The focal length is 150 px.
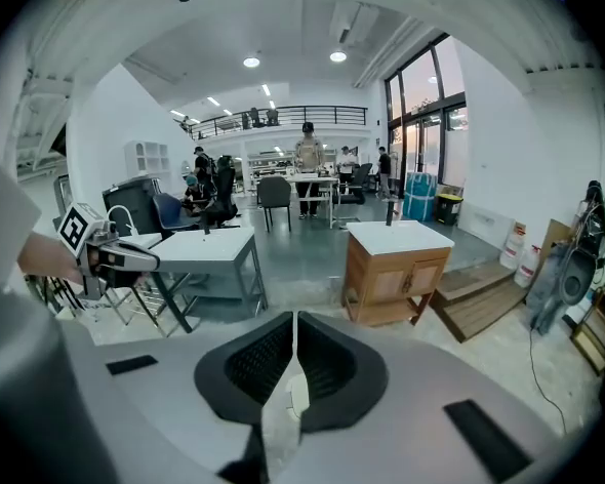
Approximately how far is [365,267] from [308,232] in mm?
1450

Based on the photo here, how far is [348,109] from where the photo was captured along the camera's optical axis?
507.7cm

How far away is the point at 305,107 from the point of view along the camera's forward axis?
497.5 cm

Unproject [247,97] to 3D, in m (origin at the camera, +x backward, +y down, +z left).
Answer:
(-4.481, -5.552, 2.074)

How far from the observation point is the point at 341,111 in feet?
16.807

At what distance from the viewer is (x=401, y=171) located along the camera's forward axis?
4.221 m

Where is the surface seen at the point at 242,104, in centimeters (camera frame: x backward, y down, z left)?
(-467.9, -545.9, 233.6)

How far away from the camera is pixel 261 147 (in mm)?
5557

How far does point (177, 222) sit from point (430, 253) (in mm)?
2420

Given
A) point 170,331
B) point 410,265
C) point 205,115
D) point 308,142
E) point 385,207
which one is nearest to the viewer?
point 410,265

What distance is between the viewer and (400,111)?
142.66 inches

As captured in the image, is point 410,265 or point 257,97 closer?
point 410,265

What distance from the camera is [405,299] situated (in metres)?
1.171

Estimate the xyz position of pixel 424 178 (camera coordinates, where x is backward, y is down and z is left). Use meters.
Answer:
(-2.248, -1.106, -2.156)

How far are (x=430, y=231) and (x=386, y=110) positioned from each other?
237.78 inches

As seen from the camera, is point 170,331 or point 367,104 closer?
point 170,331

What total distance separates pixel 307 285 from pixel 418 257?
854 mm

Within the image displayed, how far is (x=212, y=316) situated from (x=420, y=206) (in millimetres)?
3462

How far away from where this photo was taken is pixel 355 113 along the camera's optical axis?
202.32 inches

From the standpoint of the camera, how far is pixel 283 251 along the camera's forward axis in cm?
173.8

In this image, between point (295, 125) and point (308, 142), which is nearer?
point (308, 142)

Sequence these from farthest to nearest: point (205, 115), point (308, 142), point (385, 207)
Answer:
point (205, 115), point (385, 207), point (308, 142)

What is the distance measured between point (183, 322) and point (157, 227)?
1.156m
